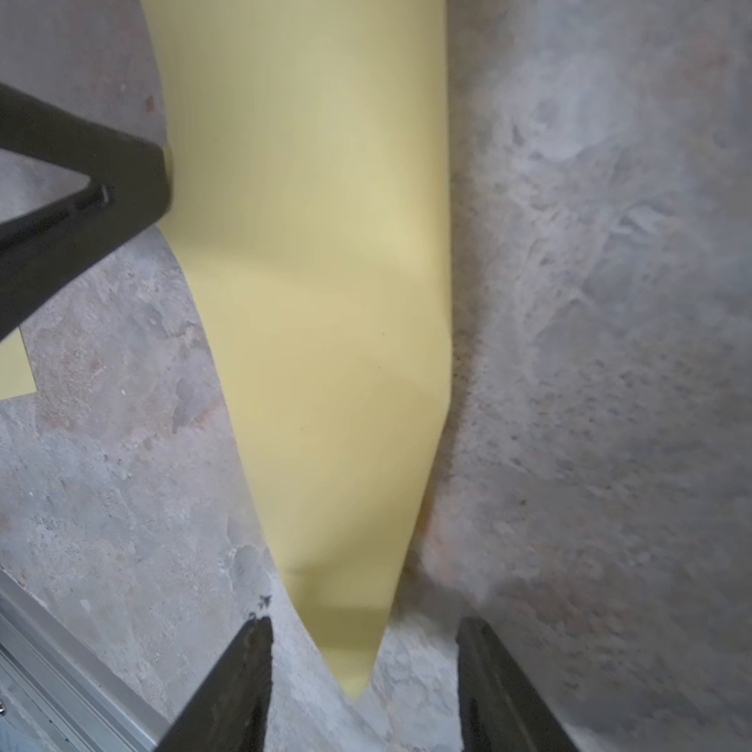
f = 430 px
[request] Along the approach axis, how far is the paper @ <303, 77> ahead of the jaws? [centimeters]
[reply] 5 centimeters
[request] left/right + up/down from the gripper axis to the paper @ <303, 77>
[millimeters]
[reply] left by 14 millimeters, then up by 103 millimeters
